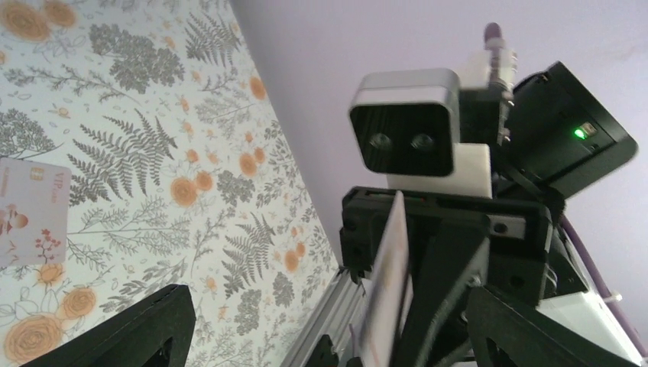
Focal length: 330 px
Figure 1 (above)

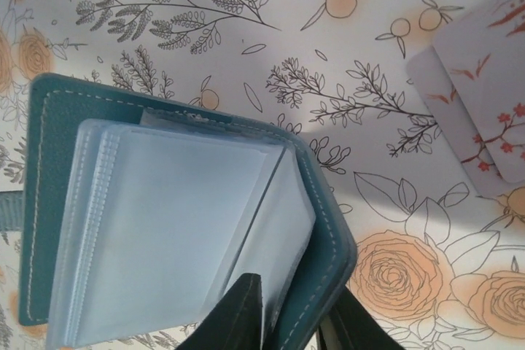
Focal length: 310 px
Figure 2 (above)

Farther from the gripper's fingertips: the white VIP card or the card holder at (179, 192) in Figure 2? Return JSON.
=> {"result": "white VIP card"}
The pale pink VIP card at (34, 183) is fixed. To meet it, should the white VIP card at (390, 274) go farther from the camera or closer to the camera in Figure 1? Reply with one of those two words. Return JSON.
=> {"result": "farther"}
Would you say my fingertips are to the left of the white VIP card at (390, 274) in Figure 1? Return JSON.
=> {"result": true}
